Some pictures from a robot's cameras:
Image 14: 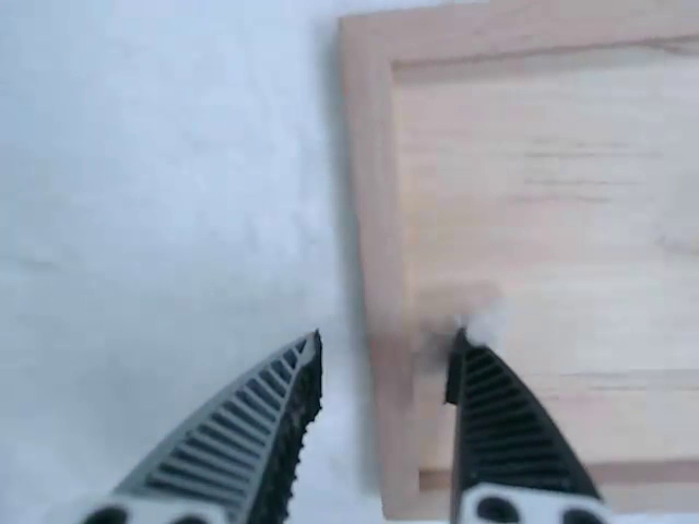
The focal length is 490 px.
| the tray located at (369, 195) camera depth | 114 millimetres. |
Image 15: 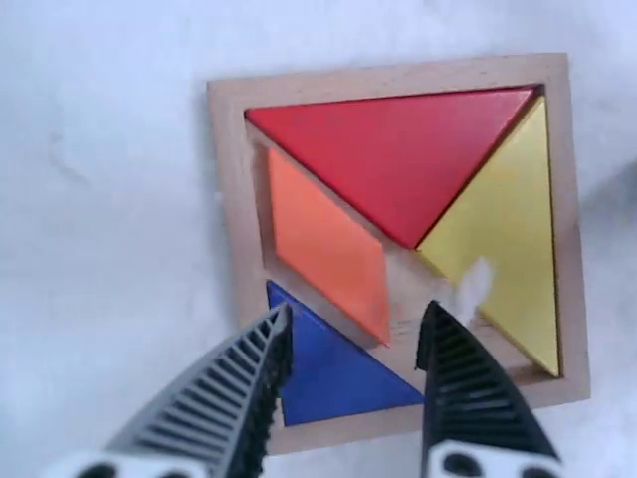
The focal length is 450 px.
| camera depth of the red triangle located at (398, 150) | 152 millimetres. |
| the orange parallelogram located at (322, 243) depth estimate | 150 millimetres. |
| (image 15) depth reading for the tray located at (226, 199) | 149 millimetres. |
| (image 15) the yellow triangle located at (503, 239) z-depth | 158 millimetres. |
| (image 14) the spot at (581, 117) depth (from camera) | 109 millimetres. |
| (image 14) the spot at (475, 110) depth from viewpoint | 110 millimetres. |
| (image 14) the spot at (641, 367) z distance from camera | 124 millimetres. |
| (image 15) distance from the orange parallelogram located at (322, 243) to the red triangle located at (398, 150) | 40 millimetres. |
